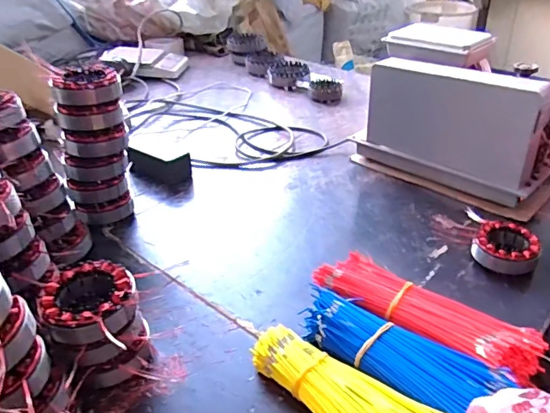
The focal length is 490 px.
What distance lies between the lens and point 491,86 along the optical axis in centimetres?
70.7

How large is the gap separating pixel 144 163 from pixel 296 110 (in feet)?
1.434

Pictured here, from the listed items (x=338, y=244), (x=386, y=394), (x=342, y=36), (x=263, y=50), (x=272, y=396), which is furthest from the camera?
(x=342, y=36)

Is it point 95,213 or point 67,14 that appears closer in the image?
point 95,213

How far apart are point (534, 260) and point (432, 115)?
29.5cm

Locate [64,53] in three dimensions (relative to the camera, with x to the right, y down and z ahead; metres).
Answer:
(-0.637, -0.464, 1.547)

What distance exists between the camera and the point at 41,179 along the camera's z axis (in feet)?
2.163

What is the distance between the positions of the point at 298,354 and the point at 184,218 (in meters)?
0.394

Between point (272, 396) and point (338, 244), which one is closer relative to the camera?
point (272, 396)

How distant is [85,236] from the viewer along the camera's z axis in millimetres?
726

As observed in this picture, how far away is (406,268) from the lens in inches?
26.58

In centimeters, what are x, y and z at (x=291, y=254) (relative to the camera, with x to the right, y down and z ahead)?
(2.4, 6.8, 70.8)

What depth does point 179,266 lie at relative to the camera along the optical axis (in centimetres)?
70.2

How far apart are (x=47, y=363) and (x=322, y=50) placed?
2.070m

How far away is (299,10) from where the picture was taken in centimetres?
208.2

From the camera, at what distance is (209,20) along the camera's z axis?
5.468 ft

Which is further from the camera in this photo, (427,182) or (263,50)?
(263,50)

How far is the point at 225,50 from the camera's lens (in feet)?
5.223

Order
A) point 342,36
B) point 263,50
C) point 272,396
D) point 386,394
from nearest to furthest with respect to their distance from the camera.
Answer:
point 386,394 → point 272,396 → point 263,50 → point 342,36

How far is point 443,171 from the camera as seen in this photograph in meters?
0.829

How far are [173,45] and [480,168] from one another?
3.688 feet

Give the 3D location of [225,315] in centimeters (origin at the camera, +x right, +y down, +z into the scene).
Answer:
(-6.0, 13.4, 61.1)

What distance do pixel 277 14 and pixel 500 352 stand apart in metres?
1.787
